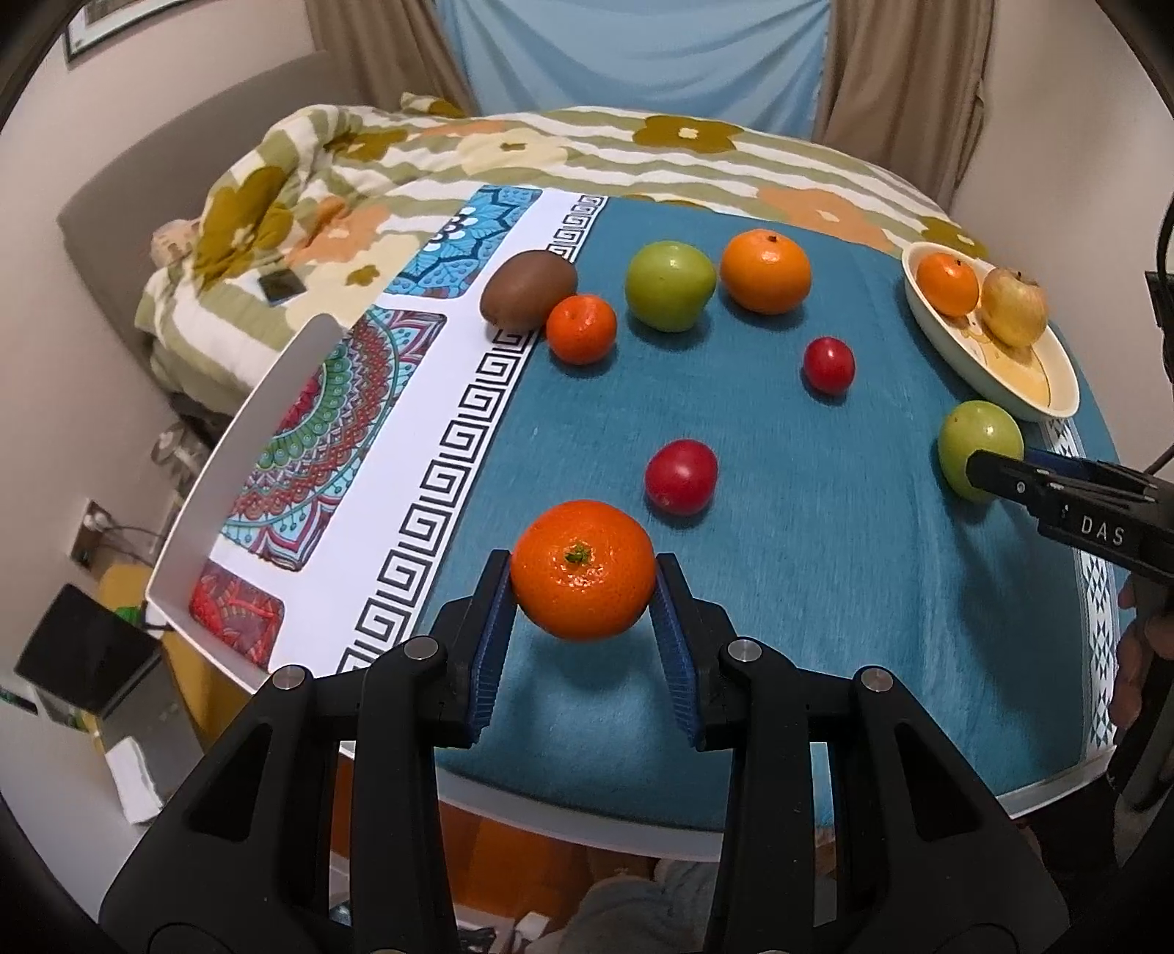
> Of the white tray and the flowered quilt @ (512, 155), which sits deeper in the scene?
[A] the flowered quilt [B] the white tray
A
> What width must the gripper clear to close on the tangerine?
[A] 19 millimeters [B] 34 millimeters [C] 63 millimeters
B
